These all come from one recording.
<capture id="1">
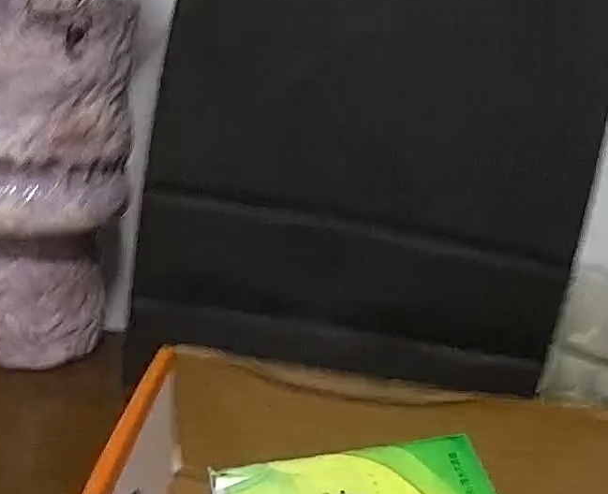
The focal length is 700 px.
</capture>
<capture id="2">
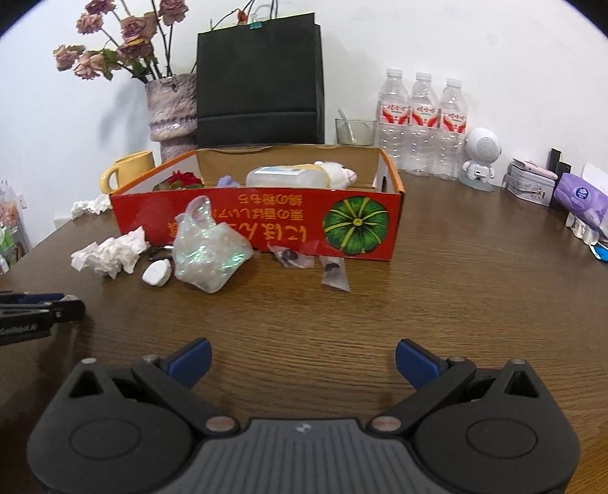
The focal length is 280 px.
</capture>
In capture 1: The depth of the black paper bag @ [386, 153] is 15.3 inches.
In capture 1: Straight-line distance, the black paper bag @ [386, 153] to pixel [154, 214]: 5.3 inches.
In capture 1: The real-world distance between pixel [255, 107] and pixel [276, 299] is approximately 4.4 inches.
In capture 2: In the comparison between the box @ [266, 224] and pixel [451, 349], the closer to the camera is pixel [451, 349].
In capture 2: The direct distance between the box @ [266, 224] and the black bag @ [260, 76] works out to 14.6 inches.
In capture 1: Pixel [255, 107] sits 15.2 inches from the camera.
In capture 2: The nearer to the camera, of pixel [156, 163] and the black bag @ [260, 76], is the black bag @ [260, 76].
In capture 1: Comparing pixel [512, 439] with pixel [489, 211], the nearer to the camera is pixel [512, 439].
